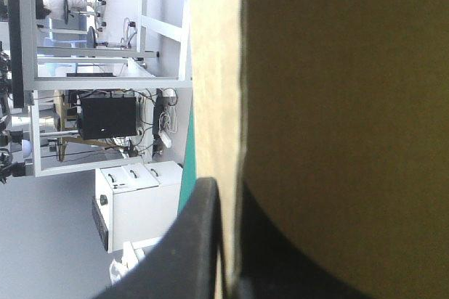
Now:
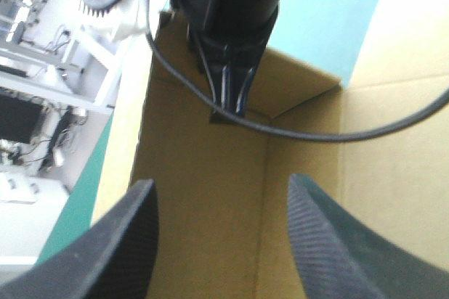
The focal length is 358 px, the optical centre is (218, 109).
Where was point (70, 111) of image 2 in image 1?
[160, 95]
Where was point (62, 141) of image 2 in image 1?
[163, 124]
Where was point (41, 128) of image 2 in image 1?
[141, 118]
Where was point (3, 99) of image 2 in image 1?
[100, 101]
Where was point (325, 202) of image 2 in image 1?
on the gripper
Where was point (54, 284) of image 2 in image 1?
on the gripper
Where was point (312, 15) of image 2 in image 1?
out of view
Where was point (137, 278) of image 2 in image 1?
on the gripper
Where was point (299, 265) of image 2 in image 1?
on the gripper
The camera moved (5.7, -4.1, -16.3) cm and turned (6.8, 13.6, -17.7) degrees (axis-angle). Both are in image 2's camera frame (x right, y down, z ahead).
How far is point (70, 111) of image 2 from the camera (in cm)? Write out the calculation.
Same point in image 1: (160, 95)
Lens distortion: small
Corrected for the turn = (160, 95) rotated by (-6.8, -13.6, 17.7) degrees = (70, 106)
Shift in y = 106 - 111 = -5 px, too small to triangulate
Estimated depth ≈ 290.1 cm
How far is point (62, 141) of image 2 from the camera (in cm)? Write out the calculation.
Same point in image 1: (163, 124)
Lens distortion: small
Corrected for the turn = (163, 124) rotated by (-6.8, -13.6, 17.7) degrees = (62, 136)
Shift in y = 136 - 141 = -5 px, too small to triangulate
Estimated depth ≈ 300.1 cm
